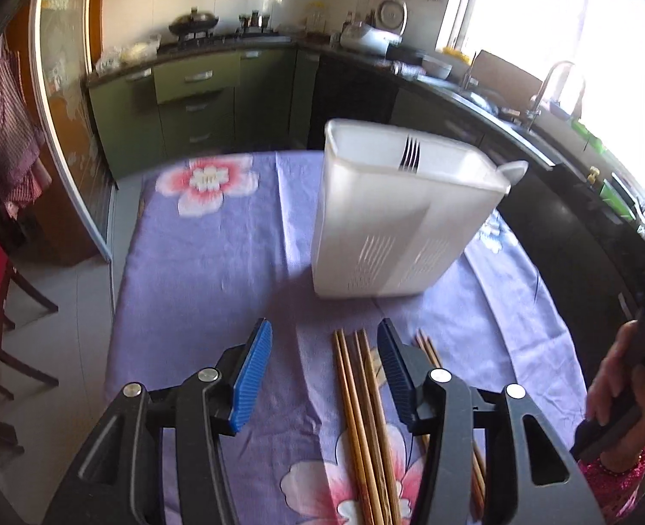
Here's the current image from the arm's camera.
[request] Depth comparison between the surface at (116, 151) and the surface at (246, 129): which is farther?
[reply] the surface at (246, 129)
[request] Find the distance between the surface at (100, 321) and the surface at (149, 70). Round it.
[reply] about 128 cm
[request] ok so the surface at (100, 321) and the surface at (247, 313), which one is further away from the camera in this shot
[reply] the surface at (100, 321)
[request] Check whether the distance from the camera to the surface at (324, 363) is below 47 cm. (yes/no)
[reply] yes
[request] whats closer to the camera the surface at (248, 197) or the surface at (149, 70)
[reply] the surface at (248, 197)
